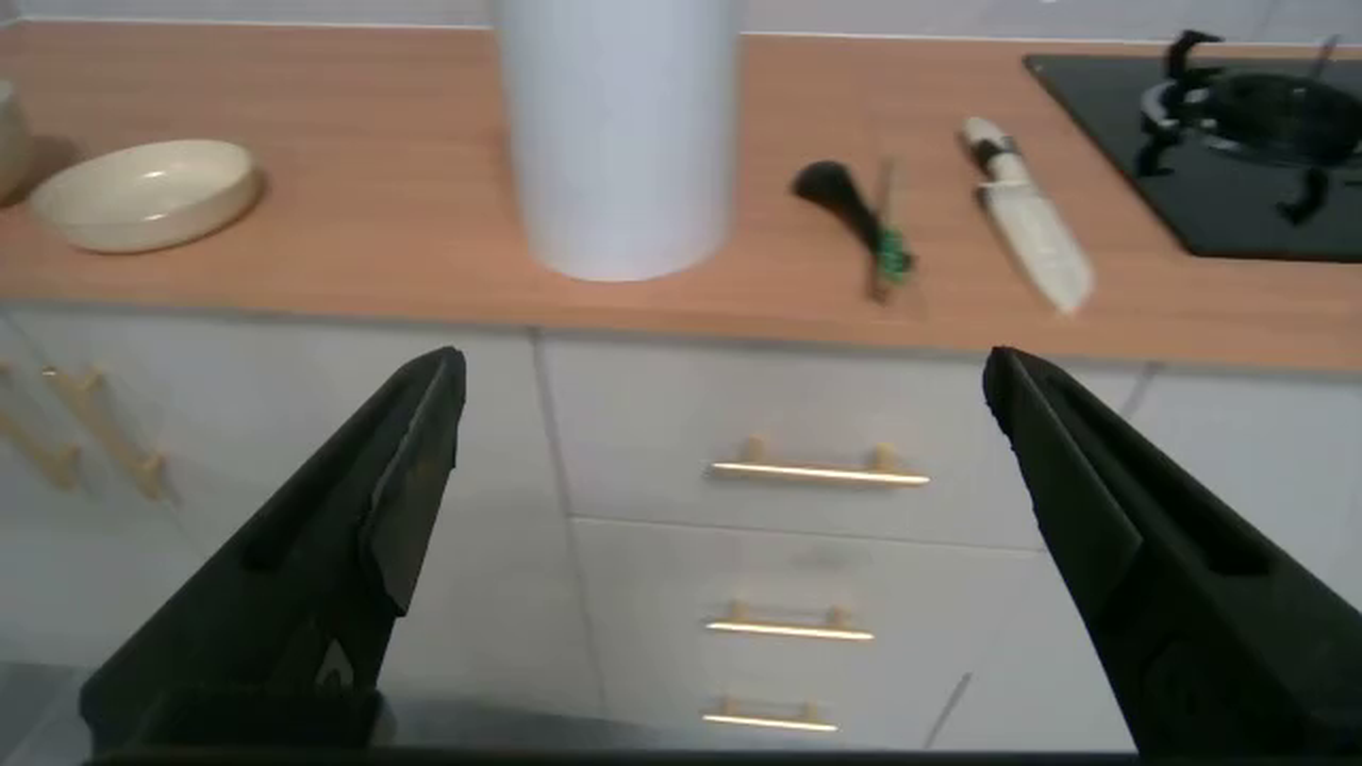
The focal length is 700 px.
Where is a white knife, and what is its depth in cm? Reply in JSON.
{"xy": [1028, 213], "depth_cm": 45.6}
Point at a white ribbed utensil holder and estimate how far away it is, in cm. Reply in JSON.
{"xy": [618, 128], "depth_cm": 34.9}
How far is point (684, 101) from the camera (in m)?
0.355
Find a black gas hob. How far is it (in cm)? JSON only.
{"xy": [1222, 107], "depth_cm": 57.6}
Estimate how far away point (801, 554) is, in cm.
56.7
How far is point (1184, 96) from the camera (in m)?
0.614
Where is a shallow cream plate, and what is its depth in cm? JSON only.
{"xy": [141, 192], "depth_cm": 49.3}
